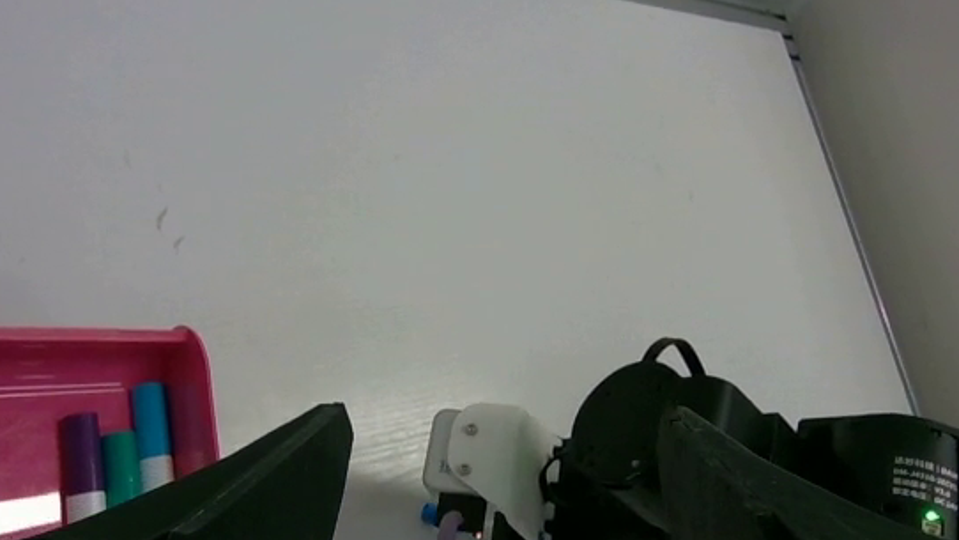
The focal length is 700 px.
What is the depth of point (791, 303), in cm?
73.0
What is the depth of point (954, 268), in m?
0.84
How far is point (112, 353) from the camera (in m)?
0.26
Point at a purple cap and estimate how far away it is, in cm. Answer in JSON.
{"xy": [80, 438], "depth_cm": 25.6}
